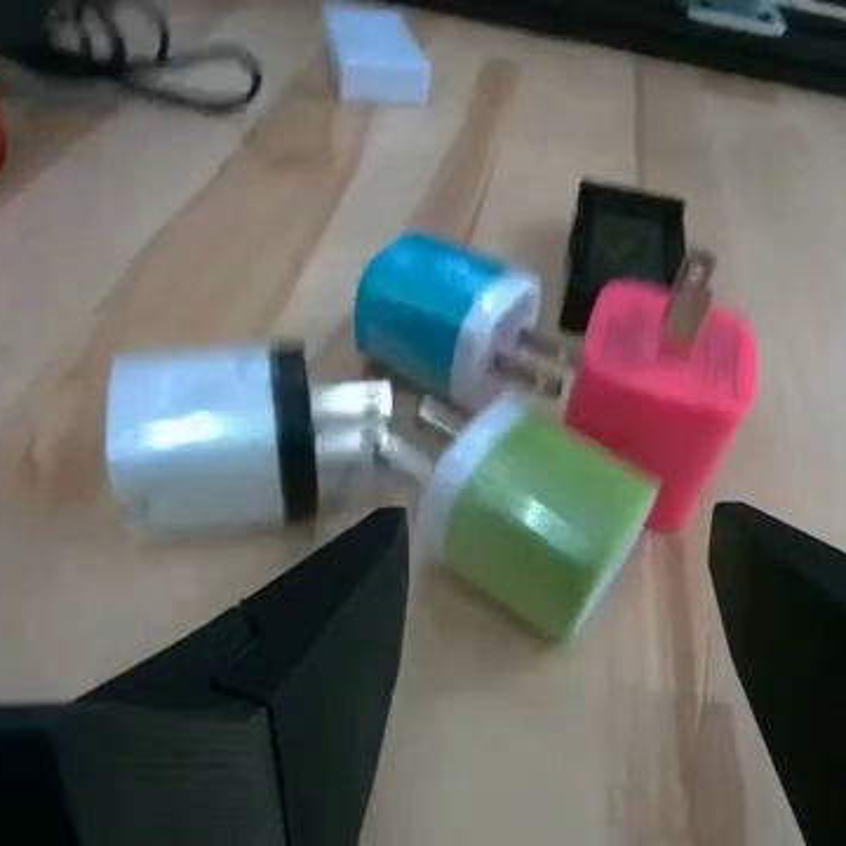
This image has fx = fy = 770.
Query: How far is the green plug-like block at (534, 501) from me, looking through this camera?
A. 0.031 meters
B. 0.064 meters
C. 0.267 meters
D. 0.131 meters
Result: D
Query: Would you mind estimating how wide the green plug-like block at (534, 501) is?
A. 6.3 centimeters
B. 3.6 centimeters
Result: B
